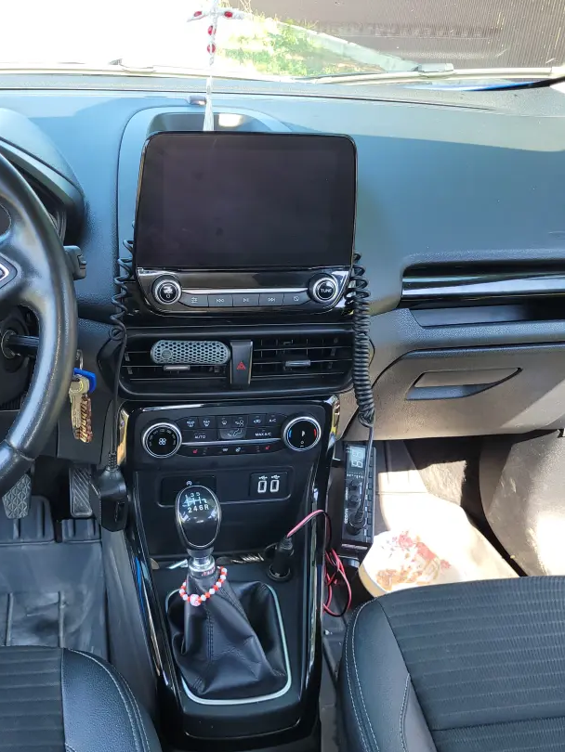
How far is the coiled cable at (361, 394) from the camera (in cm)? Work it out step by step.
Opposite edges: (359, 256), (357, 532)
Actual size ~ 32.2 cm
Size in pixels = sqrt((359 - 357)**2 + (532 - 256)**2) = 276 px
Focal length ~ 750 px
Depth = focal length * actual size / size in pixels = 750 * 32.2 / 276 = 87.5 cm
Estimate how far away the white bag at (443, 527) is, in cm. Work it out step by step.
Opposite edges: (357, 572), (516, 572)
Actual size ~ 27.4 cm
Size in pixels = 516 - 357 = 159 px
Depth = focal length * actual size / size in pixels = 750 * 27.4 / 159 = 129.2 cm
